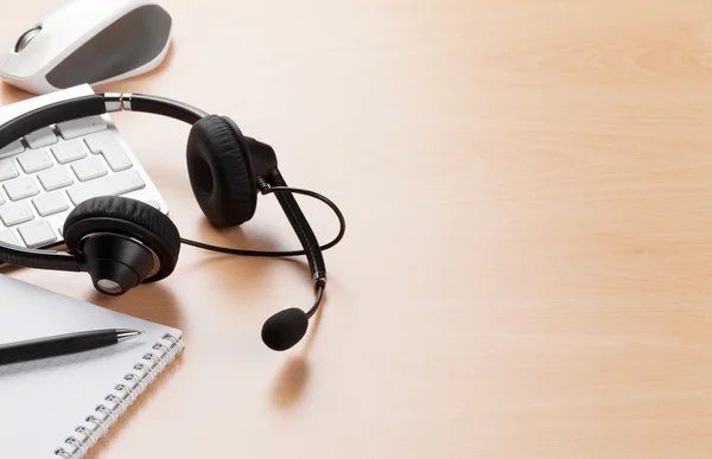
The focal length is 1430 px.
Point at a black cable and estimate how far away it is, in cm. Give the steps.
Location: (280, 253)
Edges: (184, 243), (342, 214)
Size in the image = √((342 − 184)² + (243 − 214)²) = 161 px
Actual size ≈ 8.7 cm
Depth = focal length × actual size / size in the image = 1430 × 8.7 / 161 = 77.3 cm
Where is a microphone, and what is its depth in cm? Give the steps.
Location: (290, 324)
Edges: (267, 346), (324, 286)
Size in the image = √((324 − 267)² + (346 − 286)²) = 83 px
Actual size ≈ 4.1 cm
Depth = focal length × actual size / size in the image = 1430 × 4.1 / 83 = 70.6 cm
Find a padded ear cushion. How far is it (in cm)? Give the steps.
Location: (126, 225)
Edges: (71, 211), (179, 243)
Size in the image = √((179 − 71)² + (243 − 211)²) = 113 px
Actual size ≈ 5.6 cm
Depth = focal length × actual size / size in the image = 1430 × 5.6 / 113 = 70.9 cm
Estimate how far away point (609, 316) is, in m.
0.757
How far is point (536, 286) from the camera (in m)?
0.770
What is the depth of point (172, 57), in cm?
93.7
